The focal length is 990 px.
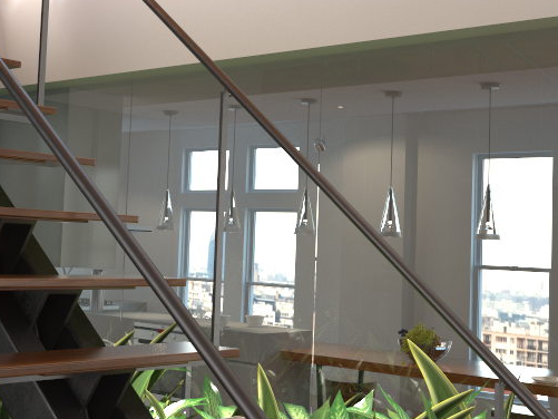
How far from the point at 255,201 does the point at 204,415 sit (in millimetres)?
1142

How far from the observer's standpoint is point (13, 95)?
1.85 m

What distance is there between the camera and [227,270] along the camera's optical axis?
450 centimetres

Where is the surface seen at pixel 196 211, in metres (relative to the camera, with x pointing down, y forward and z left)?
(0.01, 4.64, 0.39)

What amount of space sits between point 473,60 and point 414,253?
0.77 metres

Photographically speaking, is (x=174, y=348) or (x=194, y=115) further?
(x=194, y=115)

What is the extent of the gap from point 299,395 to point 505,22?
5.73ft

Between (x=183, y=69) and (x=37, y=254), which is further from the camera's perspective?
(x=183, y=69)

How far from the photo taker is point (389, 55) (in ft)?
13.2

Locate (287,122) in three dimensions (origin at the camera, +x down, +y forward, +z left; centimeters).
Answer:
(-38, 432, -4)

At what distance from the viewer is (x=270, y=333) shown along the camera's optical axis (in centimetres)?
433

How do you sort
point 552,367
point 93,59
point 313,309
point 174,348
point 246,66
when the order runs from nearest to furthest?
point 174,348, point 552,367, point 313,309, point 246,66, point 93,59

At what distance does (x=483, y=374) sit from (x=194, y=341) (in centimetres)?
237

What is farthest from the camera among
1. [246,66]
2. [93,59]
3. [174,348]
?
[93,59]

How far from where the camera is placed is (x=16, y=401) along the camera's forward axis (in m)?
2.24

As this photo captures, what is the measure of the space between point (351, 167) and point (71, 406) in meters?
2.13

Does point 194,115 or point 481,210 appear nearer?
point 481,210

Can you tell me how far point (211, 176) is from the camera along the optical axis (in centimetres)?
460

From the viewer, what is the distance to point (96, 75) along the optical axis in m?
4.93

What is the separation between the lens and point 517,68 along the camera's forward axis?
366cm

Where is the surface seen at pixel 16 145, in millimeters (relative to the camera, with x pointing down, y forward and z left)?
(-366, 5574, 1506)

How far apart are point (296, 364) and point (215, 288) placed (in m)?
1.73

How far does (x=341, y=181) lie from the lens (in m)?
4.13
